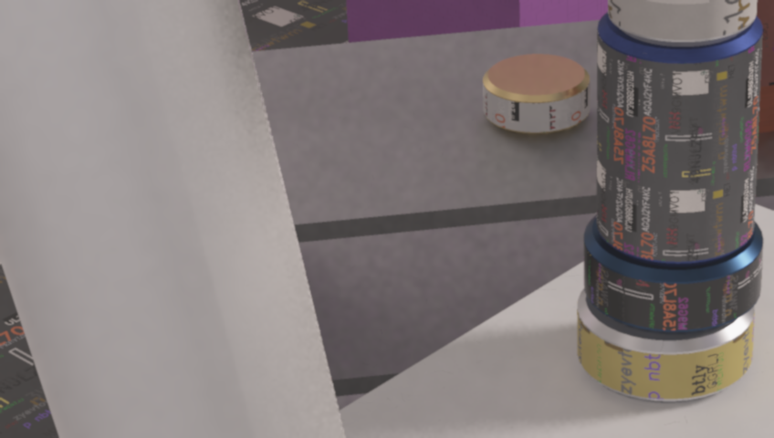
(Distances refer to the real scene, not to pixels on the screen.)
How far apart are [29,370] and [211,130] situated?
228.3 cm

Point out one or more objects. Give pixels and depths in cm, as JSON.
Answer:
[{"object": "can", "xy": [676, 145], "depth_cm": 96.9}]

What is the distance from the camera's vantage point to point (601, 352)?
3.380 ft

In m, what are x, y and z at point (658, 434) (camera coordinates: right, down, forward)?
(0.126, 0.100, 1.008)

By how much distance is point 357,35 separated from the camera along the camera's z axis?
3.54 metres

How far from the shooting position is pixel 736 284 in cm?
101.0

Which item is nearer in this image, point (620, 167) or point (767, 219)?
point (620, 167)

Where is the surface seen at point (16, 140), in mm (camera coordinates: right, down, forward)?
(-88, -19, 518)

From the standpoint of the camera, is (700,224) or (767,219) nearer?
(700,224)

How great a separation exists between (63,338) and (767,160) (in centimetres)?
116.5

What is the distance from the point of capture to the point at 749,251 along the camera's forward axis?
101.5 centimetres

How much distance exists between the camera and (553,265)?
180.5 centimetres

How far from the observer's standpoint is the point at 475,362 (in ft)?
3.51

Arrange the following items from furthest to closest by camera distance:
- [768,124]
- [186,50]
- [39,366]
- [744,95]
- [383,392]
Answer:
[768,124]
[383,392]
[744,95]
[39,366]
[186,50]

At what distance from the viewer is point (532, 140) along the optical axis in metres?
1.70

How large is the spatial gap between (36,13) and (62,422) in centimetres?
13.3

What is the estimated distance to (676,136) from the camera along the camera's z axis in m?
0.97

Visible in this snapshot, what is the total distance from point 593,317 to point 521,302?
8.7 centimetres
